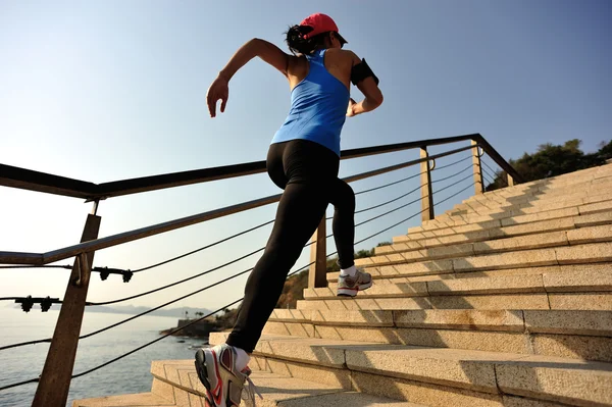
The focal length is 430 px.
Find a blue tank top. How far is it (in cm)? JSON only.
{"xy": [316, 107], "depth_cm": 190.5}
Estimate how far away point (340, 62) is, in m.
2.02
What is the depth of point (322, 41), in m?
2.13
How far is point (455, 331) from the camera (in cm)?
216.1
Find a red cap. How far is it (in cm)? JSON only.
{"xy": [320, 26], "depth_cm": 213.2}
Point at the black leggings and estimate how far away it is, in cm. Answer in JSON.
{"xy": [295, 227], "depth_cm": 161.8}
